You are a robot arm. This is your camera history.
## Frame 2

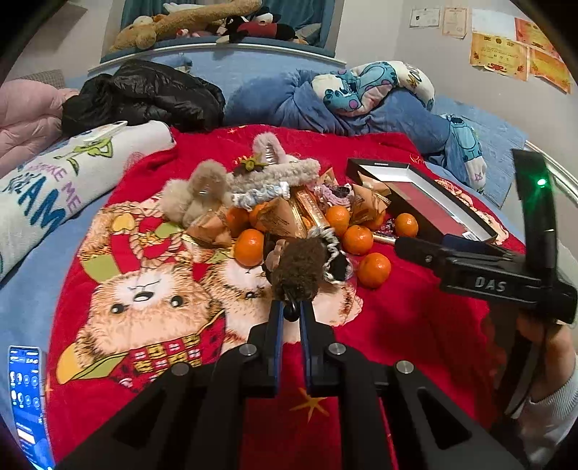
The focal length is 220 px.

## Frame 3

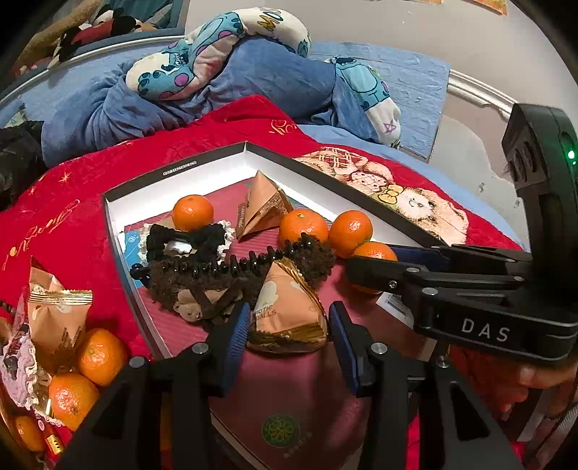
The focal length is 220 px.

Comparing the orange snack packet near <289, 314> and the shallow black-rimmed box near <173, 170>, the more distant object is the shallow black-rimmed box.
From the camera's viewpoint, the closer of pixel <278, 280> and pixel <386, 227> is pixel <278, 280>.
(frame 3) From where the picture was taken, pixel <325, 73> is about 50 cm away.
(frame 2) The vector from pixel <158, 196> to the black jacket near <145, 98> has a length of 53 cm.
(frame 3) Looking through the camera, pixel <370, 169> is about 32 cm away.
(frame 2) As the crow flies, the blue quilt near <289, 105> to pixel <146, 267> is 75 cm.
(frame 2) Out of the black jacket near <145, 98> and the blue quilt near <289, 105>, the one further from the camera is the blue quilt.
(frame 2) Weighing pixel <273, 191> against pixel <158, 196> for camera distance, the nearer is pixel <273, 191>.
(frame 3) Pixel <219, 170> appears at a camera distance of 27 cm.
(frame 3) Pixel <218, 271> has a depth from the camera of 13 cm.
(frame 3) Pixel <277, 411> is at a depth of 10 cm.
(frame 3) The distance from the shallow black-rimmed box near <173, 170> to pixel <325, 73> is 56 cm.
